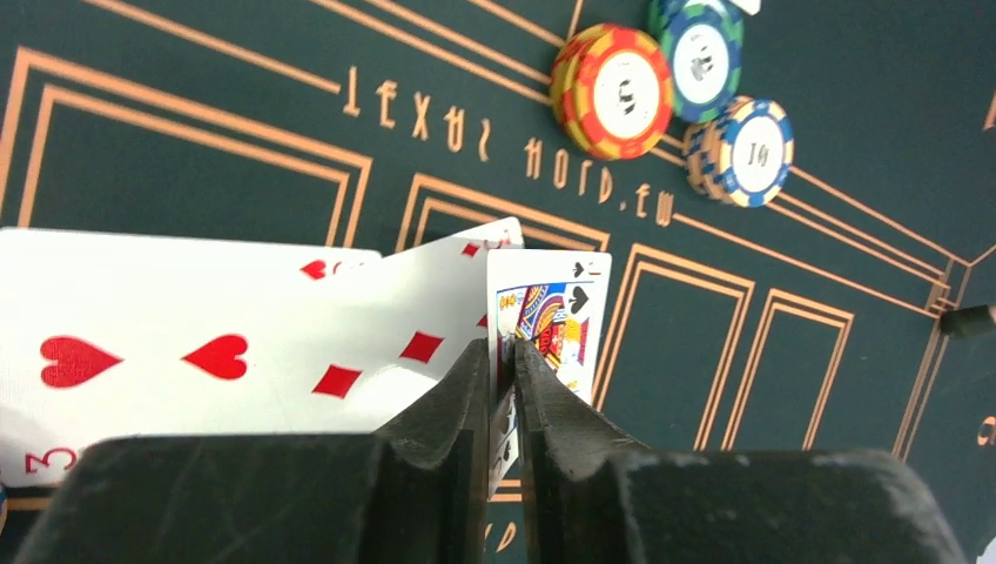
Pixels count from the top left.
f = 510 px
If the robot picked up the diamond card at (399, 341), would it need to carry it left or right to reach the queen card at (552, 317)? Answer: right
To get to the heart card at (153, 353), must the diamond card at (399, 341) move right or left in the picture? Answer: left
